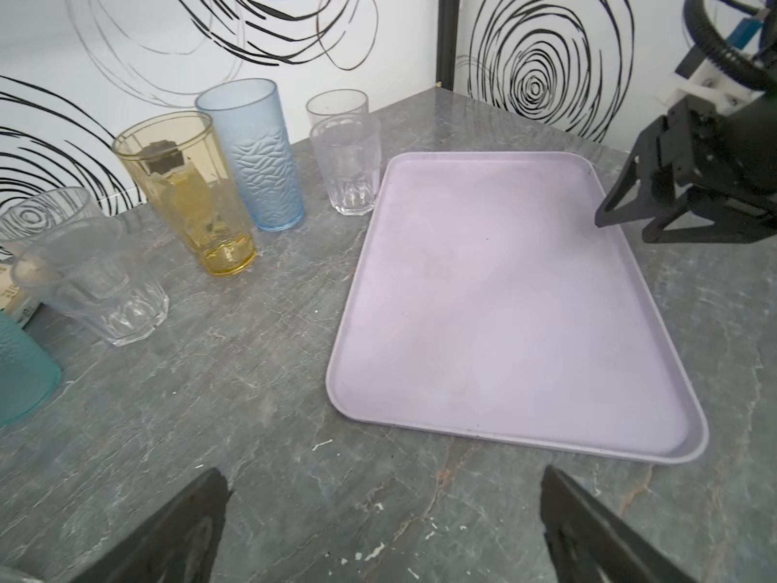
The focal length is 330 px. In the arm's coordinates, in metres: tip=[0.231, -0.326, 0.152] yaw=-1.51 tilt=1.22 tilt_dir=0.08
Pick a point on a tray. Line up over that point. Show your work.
Tray: pixel (502, 336)
Going straight down, the gripper lands at: (394, 557)
Error right in the image ≈ 0.099 m
Error up in the image ≈ 0.143 m
Image right, in the arm's axes = (cos(yaw), sin(yaw)) = (cos(-1.51), sin(-1.51)) = (0.061, -0.998)
Image up, in the arm's axes = (-sin(yaw), cos(yaw)) = (0.998, 0.061)
Move = error right * image right + error up * image up = 0.099 * (0.061, -0.998) + 0.143 * (0.998, 0.061) = (0.149, -0.090) m
Goal = tip + move = (0.231, -0.326) + (0.149, -0.090) = (0.380, -0.416) m
Length of the move = sqrt(0.149^2 + (-0.090)^2) = 0.174 m
Lined up to begin with (within 0.02 m)? 0.174 >= 0.02, so no
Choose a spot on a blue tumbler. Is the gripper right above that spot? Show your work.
Blue tumbler: pixel (253, 142)
Going straight down, the gripper lands at: (394, 557)
Error right in the image ≈ -0.132 m
Error up in the image ≈ 0.307 m
Image right, in the arm's axes = (cos(yaw), sin(yaw)) = (cos(-1.51), sin(-1.51)) = (0.061, -0.998)
Image up, in the arm's axes = (-sin(yaw), cos(yaw)) = (0.998, 0.061)
Move = error right * image right + error up * image up = -0.132 * (0.061, -0.998) + 0.307 * (0.998, 0.061) = (0.298, 0.150) m
Goal = tip + move = (0.231, -0.326) + (0.298, 0.150) = (0.529, -0.176) m
Length of the move = sqrt(0.298^2 + 0.150^2) = 0.334 m
Lined up (within 0.02 m)? 0.334 >= 0.02, so no
